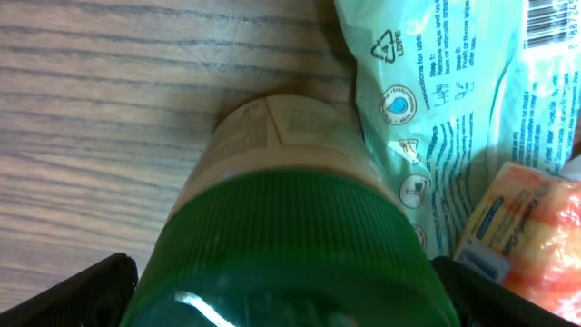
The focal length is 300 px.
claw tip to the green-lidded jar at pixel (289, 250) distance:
48 mm
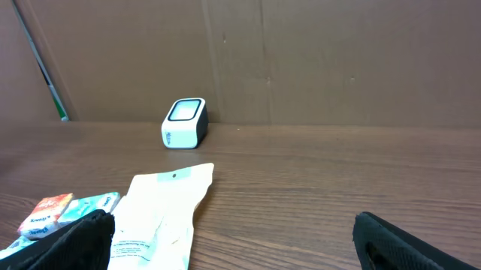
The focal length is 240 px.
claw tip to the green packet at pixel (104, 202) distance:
365 mm
